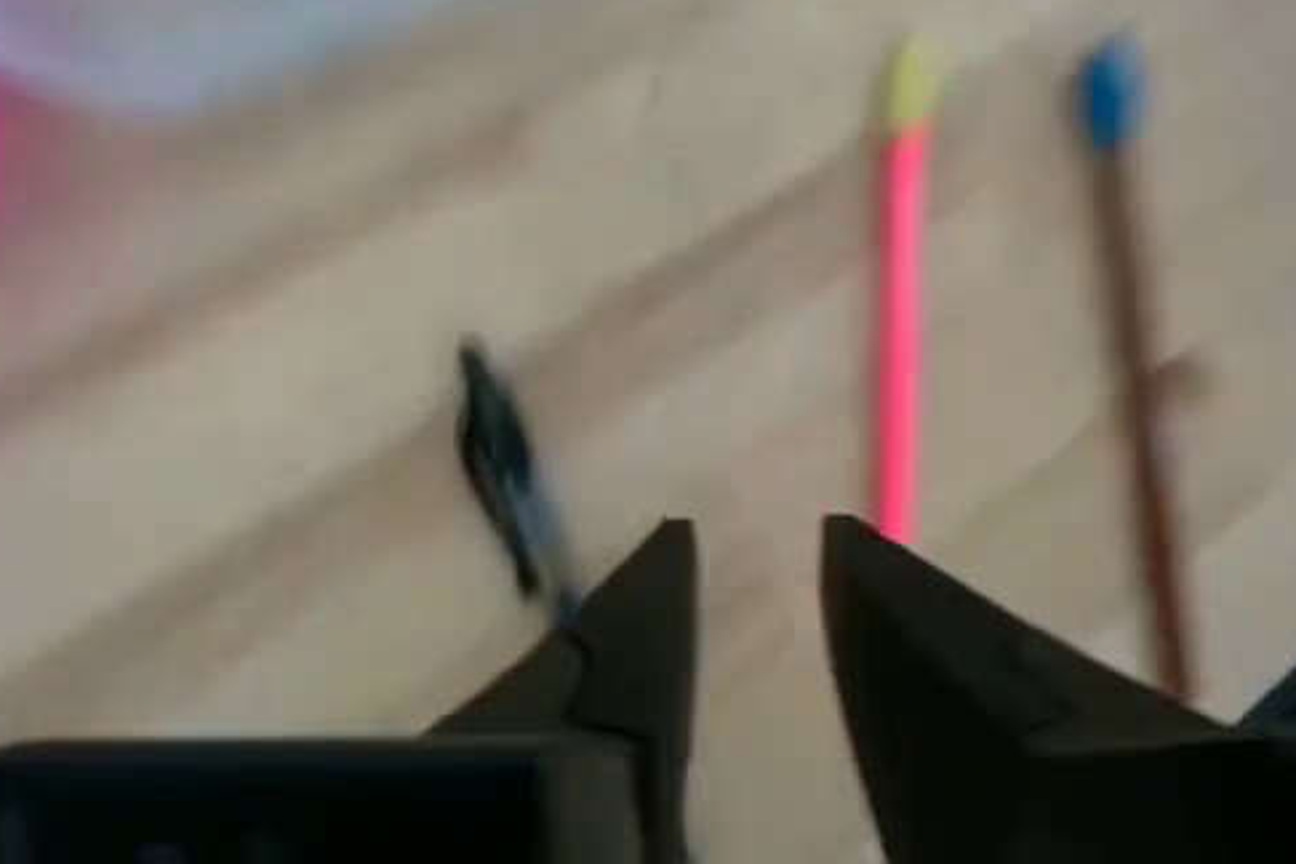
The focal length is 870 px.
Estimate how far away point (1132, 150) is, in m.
0.234
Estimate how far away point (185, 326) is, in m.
0.168
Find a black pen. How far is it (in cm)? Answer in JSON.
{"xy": [502, 470], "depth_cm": 18.0}
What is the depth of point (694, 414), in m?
0.195
